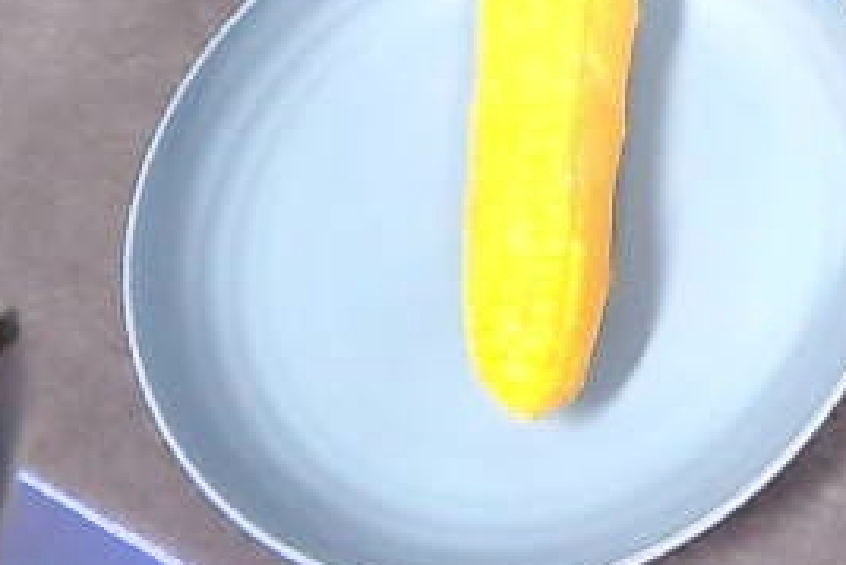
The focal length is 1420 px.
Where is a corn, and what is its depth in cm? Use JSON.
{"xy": [560, 1], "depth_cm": 36.5}
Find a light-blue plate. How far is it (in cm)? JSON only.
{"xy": [314, 396], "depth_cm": 36.3}
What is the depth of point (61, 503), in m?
0.373
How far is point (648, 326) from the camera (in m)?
0.350
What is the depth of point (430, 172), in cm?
39.0
